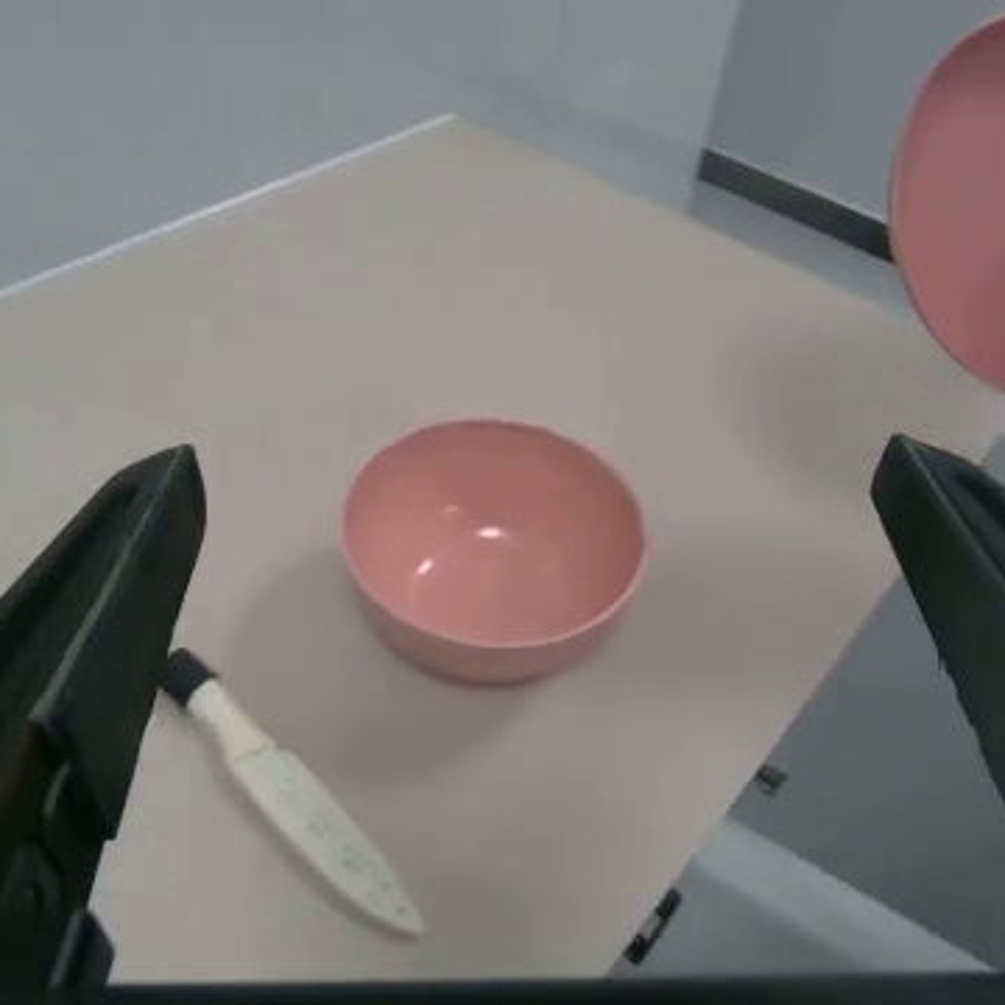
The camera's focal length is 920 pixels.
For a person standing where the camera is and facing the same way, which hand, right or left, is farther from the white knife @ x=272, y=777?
right
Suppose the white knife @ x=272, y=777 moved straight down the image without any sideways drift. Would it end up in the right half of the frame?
no
